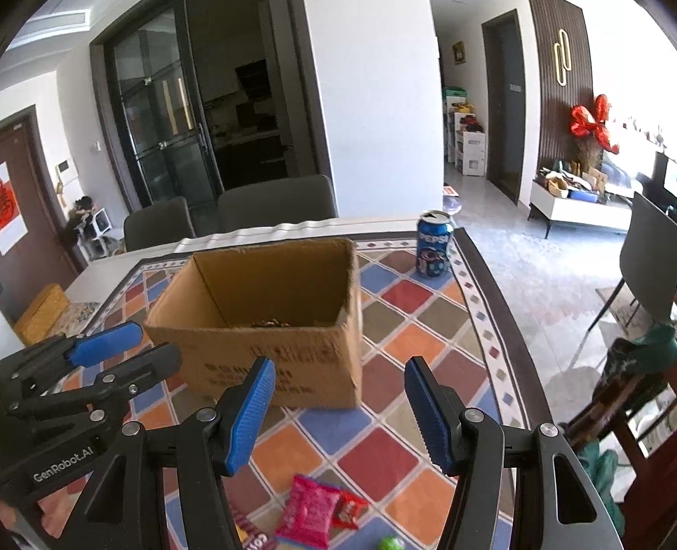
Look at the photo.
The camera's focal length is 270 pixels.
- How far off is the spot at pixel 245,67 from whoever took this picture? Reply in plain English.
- From the lens, the spot at pixel 245,67 is about 2.54 m away.
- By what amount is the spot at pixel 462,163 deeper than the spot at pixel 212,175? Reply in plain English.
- From the camera, the spot at pixel 462,163 is more distant than the spot at pixel 212,175 by 1.56 m.
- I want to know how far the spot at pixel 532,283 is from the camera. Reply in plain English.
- The camera sees the spot at pixel 532,283 at a depth of 1.44 m.
